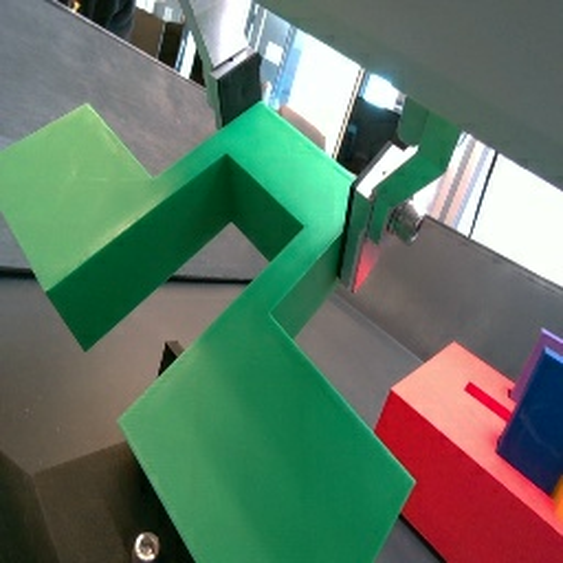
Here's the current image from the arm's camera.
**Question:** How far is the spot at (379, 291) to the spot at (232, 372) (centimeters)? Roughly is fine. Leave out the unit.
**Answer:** 48

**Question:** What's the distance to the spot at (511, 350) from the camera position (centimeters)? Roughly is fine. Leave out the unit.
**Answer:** 44

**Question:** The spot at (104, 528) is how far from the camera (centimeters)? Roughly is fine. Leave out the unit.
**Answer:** 13

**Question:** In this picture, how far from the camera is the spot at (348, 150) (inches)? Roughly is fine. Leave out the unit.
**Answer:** 119

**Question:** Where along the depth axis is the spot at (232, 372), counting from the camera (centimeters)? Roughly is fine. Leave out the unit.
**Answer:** 9

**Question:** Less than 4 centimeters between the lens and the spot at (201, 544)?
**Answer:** Nope.

